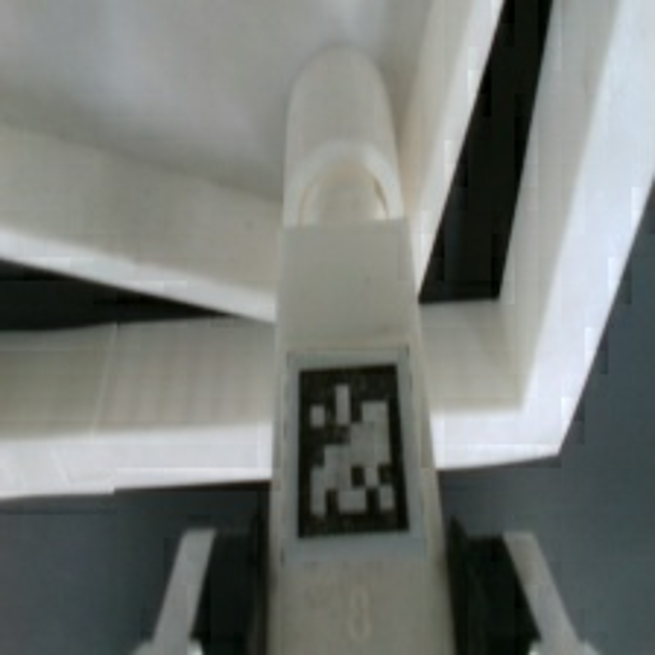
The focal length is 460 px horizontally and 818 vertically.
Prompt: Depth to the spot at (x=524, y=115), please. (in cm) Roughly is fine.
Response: Depth: 15 cm.

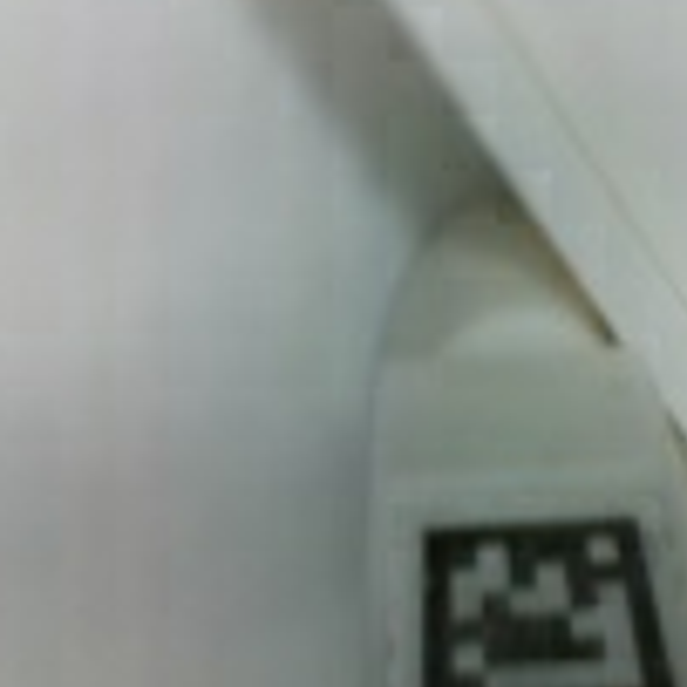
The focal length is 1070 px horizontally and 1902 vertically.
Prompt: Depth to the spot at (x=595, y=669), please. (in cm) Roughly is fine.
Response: Depth: 8 cm.

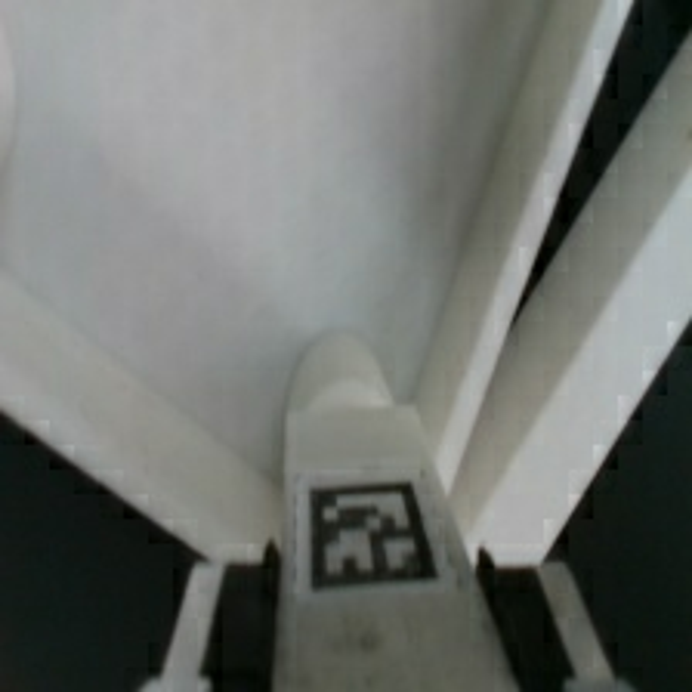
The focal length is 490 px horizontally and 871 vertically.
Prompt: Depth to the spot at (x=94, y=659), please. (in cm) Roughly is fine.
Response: Depth: 16 cm.

